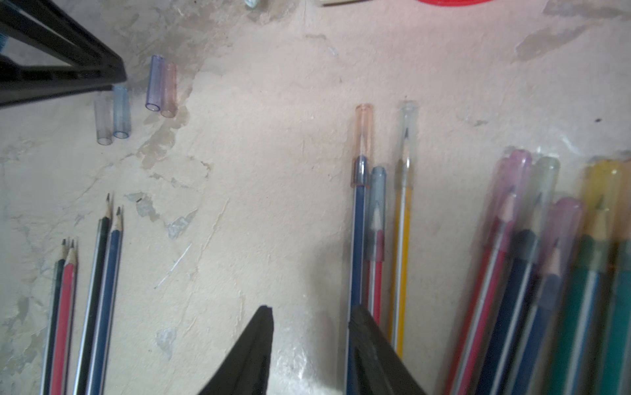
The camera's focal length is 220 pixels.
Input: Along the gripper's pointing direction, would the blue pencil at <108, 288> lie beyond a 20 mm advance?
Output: yep
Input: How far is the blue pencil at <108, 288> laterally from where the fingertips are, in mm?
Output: left by 153 mm
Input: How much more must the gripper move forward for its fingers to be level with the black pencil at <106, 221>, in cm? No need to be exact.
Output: approximately 9 cm
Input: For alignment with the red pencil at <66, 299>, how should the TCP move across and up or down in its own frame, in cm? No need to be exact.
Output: left by 19 cm; down by 6 cm
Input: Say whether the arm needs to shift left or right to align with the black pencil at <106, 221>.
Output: left
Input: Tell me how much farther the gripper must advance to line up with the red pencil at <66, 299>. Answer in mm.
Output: approximately 57 mm
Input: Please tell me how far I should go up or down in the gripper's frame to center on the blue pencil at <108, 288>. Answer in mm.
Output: down by 44 mm
